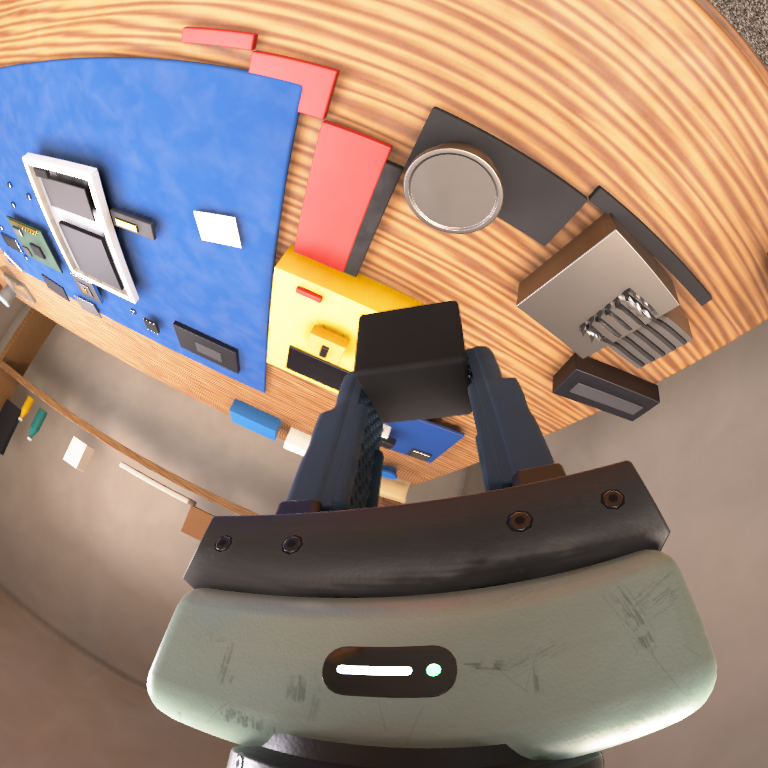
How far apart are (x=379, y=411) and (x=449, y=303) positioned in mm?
52

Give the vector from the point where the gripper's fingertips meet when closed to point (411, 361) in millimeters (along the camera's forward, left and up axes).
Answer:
(-31, 7, 9)

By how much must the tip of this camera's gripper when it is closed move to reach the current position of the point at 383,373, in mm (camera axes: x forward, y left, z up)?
(-29, 17, 5)

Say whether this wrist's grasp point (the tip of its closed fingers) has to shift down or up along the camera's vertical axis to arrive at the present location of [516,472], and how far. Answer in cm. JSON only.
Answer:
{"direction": "down", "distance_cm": 1.9}

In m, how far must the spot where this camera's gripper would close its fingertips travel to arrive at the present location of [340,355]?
0.41

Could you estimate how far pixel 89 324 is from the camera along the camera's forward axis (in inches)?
41.82

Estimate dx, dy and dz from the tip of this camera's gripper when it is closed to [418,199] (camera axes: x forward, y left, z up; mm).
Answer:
(158, -17, 178)

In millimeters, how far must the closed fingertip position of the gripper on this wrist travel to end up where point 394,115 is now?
302

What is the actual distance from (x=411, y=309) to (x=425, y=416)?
45 millimetres

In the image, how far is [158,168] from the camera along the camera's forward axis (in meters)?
0.39

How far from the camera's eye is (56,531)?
156.9 cm

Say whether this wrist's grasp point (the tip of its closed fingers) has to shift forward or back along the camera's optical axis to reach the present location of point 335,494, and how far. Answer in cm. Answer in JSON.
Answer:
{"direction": "back", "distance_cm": 6.4}

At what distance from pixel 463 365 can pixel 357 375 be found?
0.04 metres

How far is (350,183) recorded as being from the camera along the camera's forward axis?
36.0 cm

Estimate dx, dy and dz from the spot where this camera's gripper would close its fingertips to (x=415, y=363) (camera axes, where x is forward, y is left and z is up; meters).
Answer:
(-0.032, 0.006, 0.008)

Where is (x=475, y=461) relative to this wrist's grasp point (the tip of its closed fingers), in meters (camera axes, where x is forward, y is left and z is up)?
(0.841, -0.248, -0.223)

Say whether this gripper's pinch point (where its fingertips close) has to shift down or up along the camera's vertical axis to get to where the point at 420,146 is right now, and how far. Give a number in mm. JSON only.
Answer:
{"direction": "up", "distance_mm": 240}

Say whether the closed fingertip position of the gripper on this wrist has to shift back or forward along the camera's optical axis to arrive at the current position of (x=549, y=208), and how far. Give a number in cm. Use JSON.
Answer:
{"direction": "forward", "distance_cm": 16.2}

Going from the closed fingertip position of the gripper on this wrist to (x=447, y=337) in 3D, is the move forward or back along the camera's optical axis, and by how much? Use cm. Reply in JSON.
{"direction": "back", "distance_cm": 3.0}

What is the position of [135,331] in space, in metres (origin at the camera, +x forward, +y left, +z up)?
(0.957, 0.807, 0.171)
